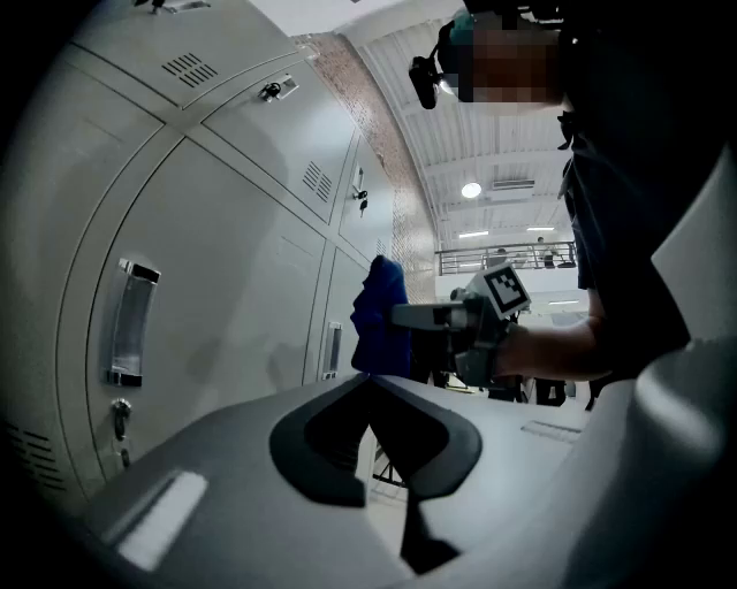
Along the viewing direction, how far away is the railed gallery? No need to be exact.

3889 mm

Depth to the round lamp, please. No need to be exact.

3811 mm

